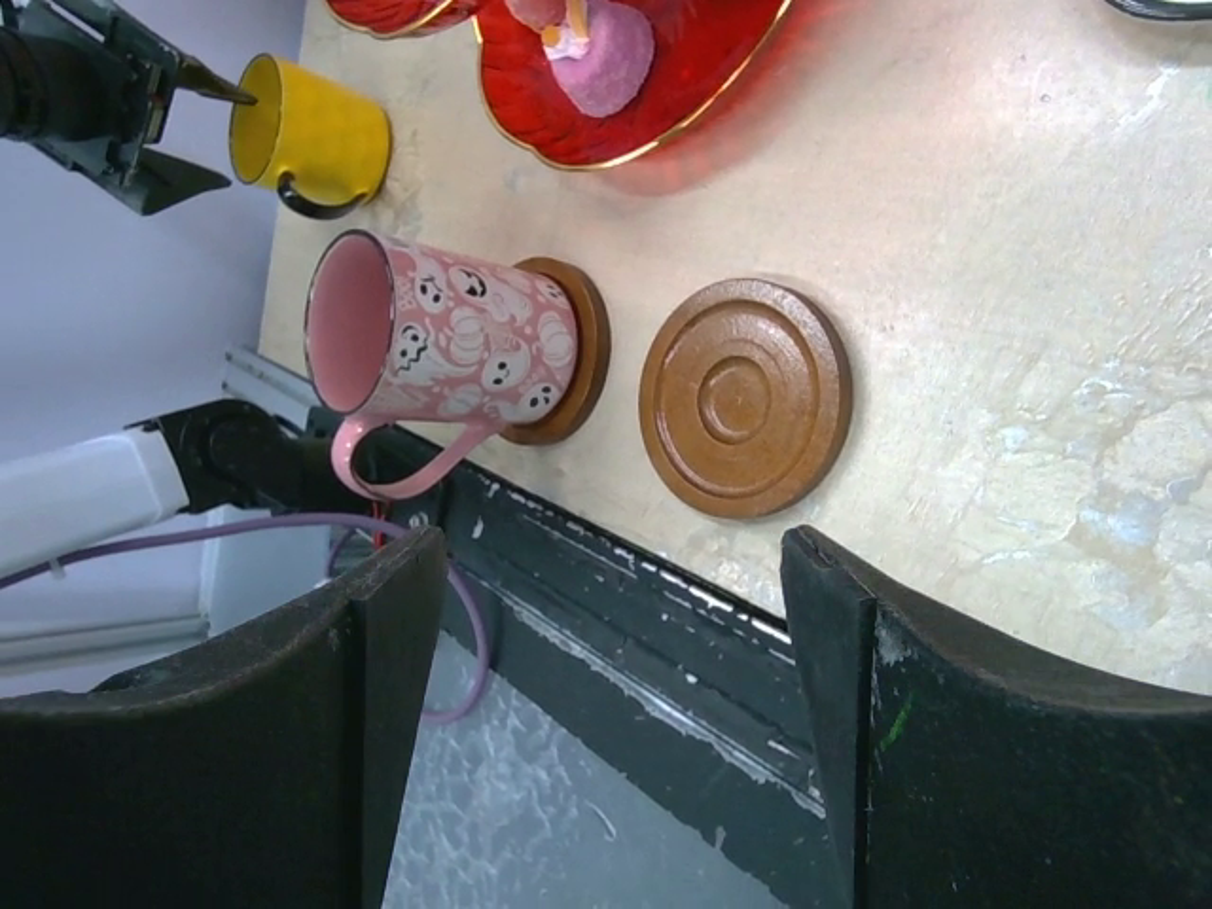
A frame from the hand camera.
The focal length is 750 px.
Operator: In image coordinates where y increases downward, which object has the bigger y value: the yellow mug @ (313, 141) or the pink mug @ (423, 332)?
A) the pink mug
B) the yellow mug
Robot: A
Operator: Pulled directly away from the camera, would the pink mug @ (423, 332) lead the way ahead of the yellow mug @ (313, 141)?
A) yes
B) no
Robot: B
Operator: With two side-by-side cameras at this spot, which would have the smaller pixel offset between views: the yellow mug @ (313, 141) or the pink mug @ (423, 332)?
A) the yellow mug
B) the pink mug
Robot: A
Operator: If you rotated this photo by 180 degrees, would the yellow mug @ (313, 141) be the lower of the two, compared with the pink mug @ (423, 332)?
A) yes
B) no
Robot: A
